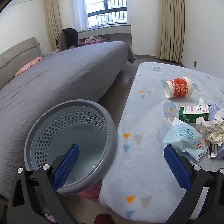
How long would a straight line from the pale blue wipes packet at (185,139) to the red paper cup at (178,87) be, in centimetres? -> 17.4 cm
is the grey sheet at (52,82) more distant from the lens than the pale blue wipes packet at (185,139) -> yes
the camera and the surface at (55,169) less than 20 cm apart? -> yes
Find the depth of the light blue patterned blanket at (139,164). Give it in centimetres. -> 17.5 cm
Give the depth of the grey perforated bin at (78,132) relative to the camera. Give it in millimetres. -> 389 mm
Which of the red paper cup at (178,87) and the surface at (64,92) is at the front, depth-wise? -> the red paper cup at (178,87)
